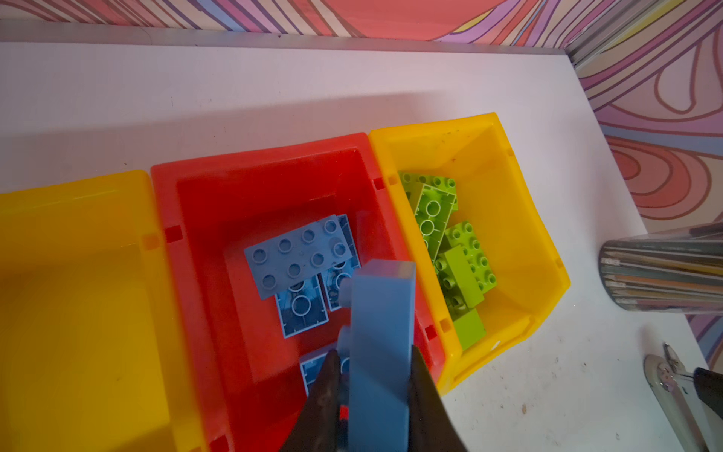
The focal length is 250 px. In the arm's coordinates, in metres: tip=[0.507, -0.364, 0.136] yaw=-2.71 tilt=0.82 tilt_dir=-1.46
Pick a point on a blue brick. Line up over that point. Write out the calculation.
Blue brick: pixel (381, 309)
Going straight down, the gripper lands at: (362, 368)
Error right in the picture ≈ -0.004 m
Error up in the picture ≈ 0.020 m
Picture right, in the arm's axes = (cos(yaw), sin(yaw)) = (cos(-2.71), sin(-2.71)) = (-0.908, -0.418)
Picture up, in the arm's axes = (-sin(yaw), cos(yaw)) = (0.418, -0.908)
Move = error right × picture right + error up × picture up = -0.004 × (-0.908, -0.418) + 0.020 × (0.418, -0.908) = (0.012, -0.016) m
Target = tip + move = (0.507, -0.364) + (0.012, -0.016) = (0.519, -0.380) m
Length of the move = √(0.012² + (-0.016)²) = 0.02000 m
Already lined up (within 0.02 m)? 0.02000 ≥ 0.02, so no
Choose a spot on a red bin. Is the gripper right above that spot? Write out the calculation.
Red bin: pixel (274, 164)
Going straight down, the gripper lands at: (362, 368)
Error right in the picture ≈ -0.039 m
Error up in the picture ≈ 0.094 m
Picture right, in the arm's axes = (cos(yaw), sin(yaw)) = (cos(-2.71), sin(-2.71)) = (-0.908, -0.418)
Picture up, in the arm's axes = (-sin(yaw), cos(yaw)) = (0.418, -0.908)
Move = error right × picture right + error up × picture up = -0.039 × (-0.908, -0.418) + 0.094 × (0.418, -0.908) = (0.075, -0.069) m
Target = tip + move = (0.507, -0.364) + (0.075, -0.069) = (0.582, -0.433) m
Length of the move = √(0.075² + (-0.069)²) = 0.102 m
Lined up (within 0.02 m)? 0.102 ≥ 0.02, so no
